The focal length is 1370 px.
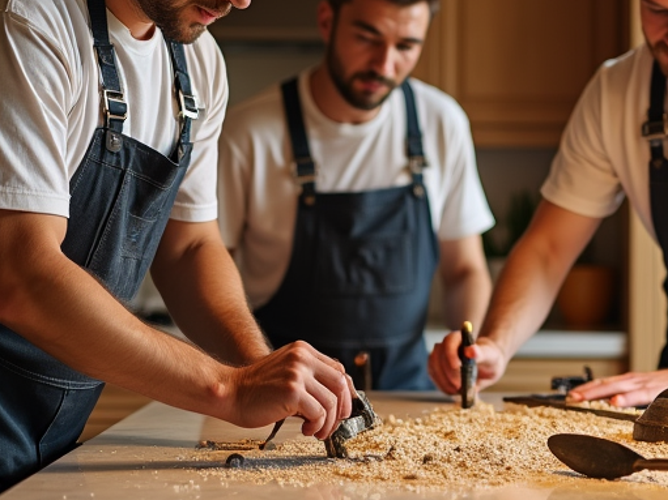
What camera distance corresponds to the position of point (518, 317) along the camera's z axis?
8.14 feet

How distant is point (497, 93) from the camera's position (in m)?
4.10

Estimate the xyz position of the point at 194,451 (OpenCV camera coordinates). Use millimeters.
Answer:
(-170, 245, 1701)

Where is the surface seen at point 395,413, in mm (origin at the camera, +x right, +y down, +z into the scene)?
(91, 239, 2024)

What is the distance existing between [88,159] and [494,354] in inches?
31.5

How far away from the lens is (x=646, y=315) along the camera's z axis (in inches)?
152

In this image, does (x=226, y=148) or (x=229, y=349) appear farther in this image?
(x=226, y=148)

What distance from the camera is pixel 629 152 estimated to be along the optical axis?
8.38ft

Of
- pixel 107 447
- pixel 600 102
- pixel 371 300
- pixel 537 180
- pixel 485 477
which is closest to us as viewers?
pixel 485 477

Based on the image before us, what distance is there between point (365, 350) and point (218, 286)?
3.07ft

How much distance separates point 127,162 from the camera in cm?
180

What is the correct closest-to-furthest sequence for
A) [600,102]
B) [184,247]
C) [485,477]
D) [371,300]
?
1. [485,477]
2. [184,247]
3. [600,102]
4. [371,300]

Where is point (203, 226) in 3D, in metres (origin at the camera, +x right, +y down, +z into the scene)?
(-0.20, -0.04, 2.10)

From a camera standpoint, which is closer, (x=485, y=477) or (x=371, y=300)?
(x=485, y=477)

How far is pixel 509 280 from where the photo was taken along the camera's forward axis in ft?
8.40

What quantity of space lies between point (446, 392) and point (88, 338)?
30.2 inches

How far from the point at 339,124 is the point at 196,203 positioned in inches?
36.9

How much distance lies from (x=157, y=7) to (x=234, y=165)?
3.73ft

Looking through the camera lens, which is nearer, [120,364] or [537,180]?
[120,364]

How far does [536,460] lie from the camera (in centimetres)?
158

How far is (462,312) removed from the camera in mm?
3134

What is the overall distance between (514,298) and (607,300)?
172cm

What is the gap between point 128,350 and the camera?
1572mm
